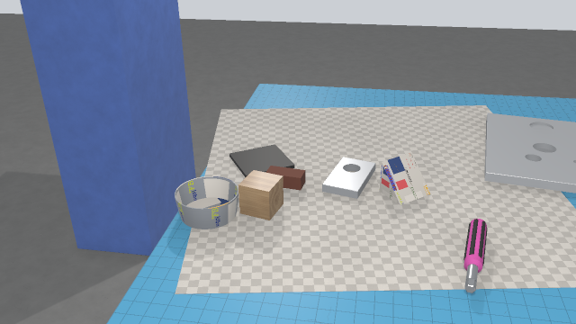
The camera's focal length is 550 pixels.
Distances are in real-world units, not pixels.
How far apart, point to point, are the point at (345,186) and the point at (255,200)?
Approximately 10.9 cm.

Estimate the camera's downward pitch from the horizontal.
Approximately 28 deg.

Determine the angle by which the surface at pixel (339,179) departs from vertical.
Approximately 90 deg.

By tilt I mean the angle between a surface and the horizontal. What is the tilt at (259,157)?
Approximately 0 deg.

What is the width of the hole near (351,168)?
Approximately 2.1 cm.

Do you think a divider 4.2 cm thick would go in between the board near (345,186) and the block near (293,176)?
No.

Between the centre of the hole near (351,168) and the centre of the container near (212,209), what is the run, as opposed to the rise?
Approximately 18.1 cm.

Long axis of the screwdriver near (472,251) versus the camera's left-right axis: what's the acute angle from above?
Approximately 69 deg.

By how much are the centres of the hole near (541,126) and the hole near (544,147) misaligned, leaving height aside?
Approximately 6.9 cm.

